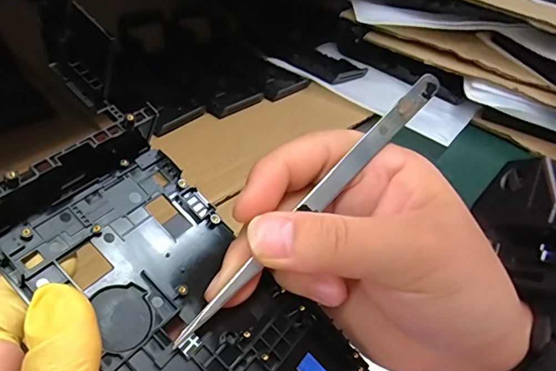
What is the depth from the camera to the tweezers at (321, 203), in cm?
15.0
